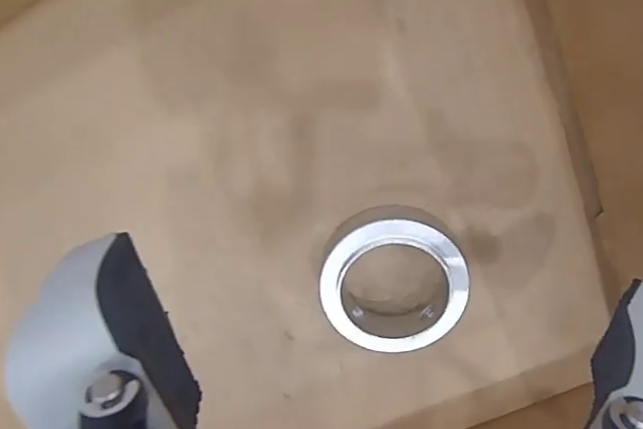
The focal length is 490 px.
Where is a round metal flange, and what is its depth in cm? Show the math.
Position in the image: (391, 226)
Edge pixels: (319, 279), (468, 279)
Size in the image = 468 - 319 = 149 px
Physical size ≈ 4.8 cm
Distance from the camera = focal length · physical size / size in the image = 490 · 4.8 / 149 = 15.8 cm
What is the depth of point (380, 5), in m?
0.14
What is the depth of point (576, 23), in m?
0.12
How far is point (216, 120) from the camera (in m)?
0.15
